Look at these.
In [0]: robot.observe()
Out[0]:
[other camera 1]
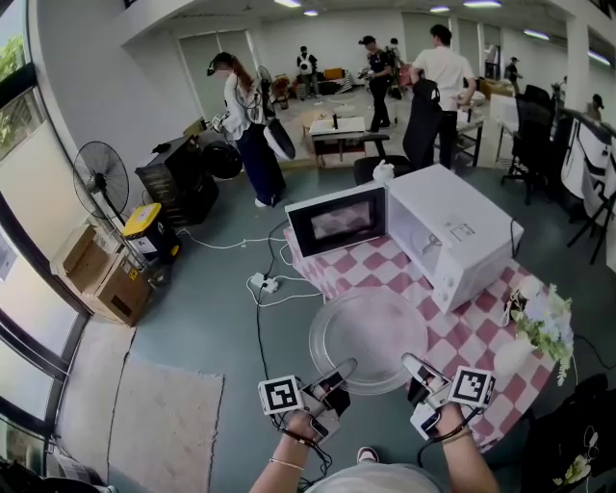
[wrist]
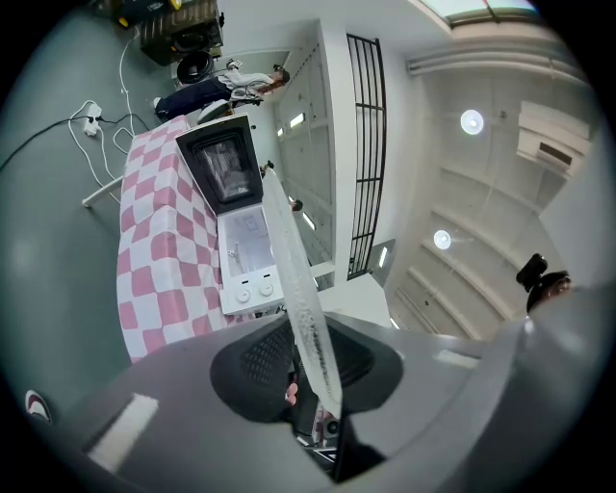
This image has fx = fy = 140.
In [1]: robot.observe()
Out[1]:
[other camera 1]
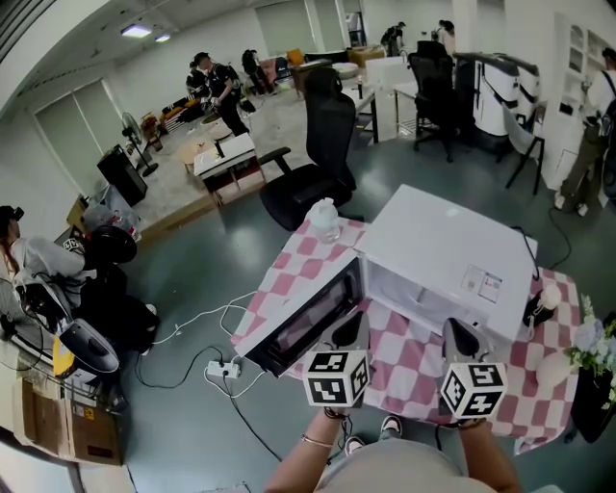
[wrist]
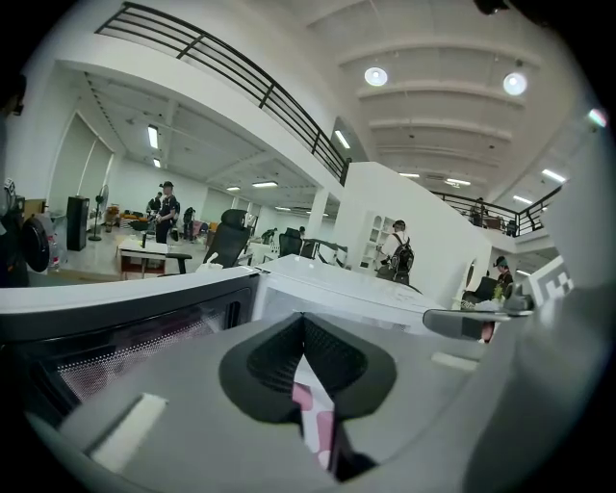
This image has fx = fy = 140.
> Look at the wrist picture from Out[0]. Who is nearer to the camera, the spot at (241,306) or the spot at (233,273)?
the spot at (241,306)
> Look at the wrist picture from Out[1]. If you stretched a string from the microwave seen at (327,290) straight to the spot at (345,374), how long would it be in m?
0.16 m
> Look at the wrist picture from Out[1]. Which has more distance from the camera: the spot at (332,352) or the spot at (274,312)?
the spot at (274,312)
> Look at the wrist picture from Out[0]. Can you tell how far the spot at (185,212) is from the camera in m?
0.38 m
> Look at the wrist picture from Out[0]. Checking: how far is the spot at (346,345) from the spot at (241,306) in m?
0.46 m
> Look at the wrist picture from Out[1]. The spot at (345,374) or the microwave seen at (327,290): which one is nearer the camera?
the spot at (345,374)
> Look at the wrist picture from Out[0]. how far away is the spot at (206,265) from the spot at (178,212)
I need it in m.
0.20 m
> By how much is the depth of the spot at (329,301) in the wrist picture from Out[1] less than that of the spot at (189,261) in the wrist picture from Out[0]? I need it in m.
0.13 m
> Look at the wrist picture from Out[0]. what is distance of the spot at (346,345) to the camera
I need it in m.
0.07 m
